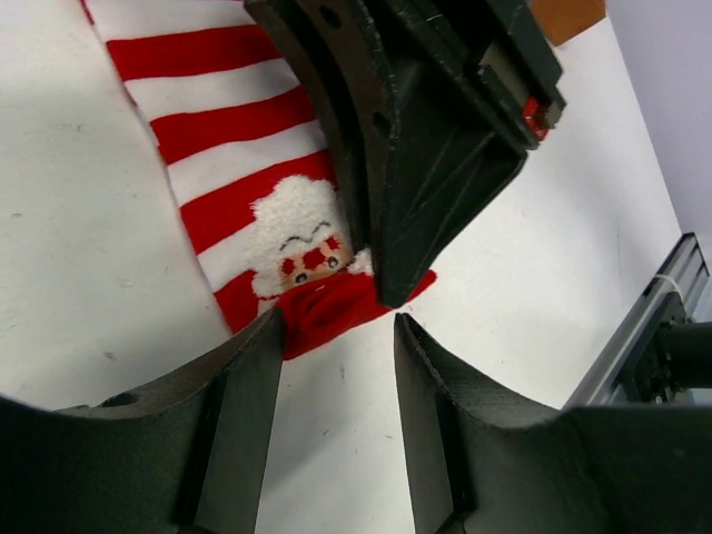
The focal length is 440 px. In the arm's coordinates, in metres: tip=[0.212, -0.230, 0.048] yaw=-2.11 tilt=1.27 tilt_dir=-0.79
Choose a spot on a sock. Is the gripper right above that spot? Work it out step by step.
Sock: at (239, 145)
Going straight down, the gripper lands at: (301, 329)
Offset right in the image: about -0.030 m
Offset up in the image: about 0.071 m
Image right, in the arm's axes = (cos(yaw), sin(yaw)) = (cos(-2.11), sin(-2.11)) = (-0.513, -0.858)
Image up, in the arm's axes = (-sin(yaw), cos(yaw)) = (0.858, -0.513)
Move = offset right * image right + offset up * image up = -0.030 * (-0.513, -0.858) + 0.071 * (0.858, -0.513) = (0.076, -0.011) m
Target = tip + move = (0.212, -0.230) + (0.076, -0.011) = (0.288, -0.241) m
Distance to move = sqrt(0.076^2 + (-0.011)^2) = 0.077 m
Lined up (within 0.02 m)? 0.077 >= 0.02, so no
